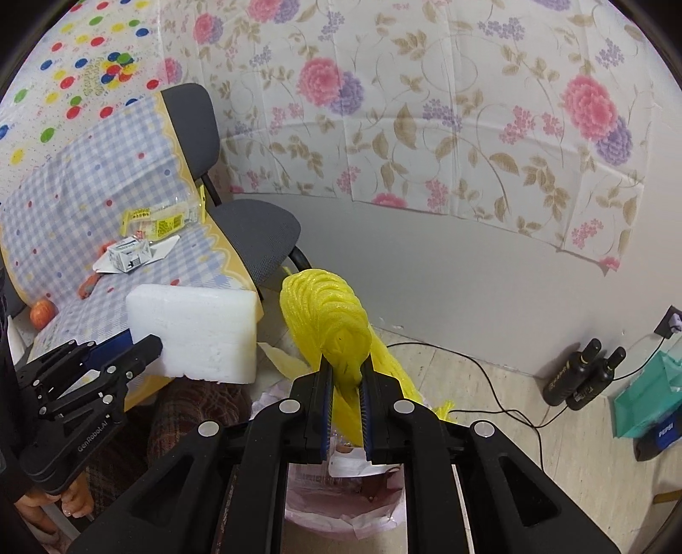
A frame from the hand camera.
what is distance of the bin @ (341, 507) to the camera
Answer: Around 307 millimeters.
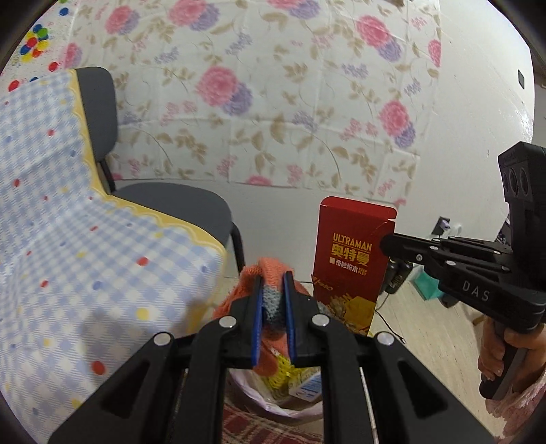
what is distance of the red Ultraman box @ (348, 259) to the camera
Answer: Around 193 millimeters.
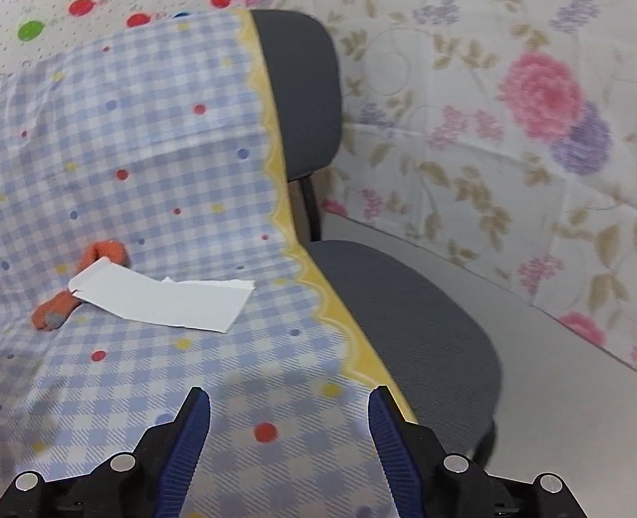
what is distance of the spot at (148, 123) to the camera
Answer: Around 378 millimeters.
